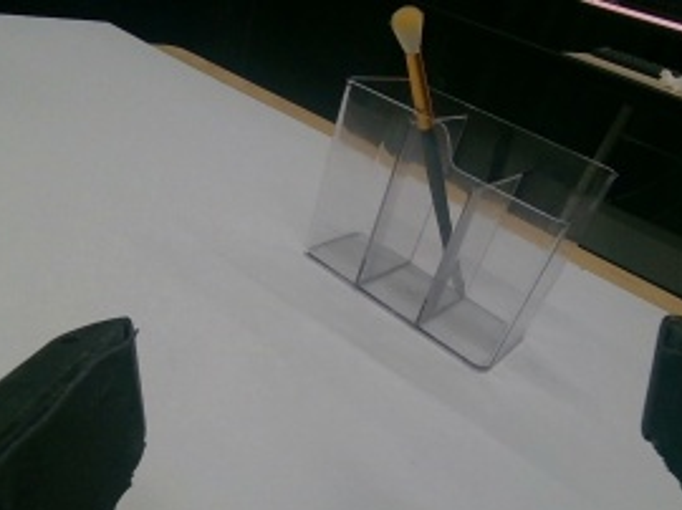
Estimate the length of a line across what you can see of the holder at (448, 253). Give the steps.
Actual size ≈ 11.6 cm
Opposite edges: (391, 309), (489, 115)
Apparent size = sqrt((489 - 391)^2 + (309 - 115)^2) = 217 px
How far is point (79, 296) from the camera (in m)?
0.241
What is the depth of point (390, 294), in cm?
29.4
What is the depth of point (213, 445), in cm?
19.6
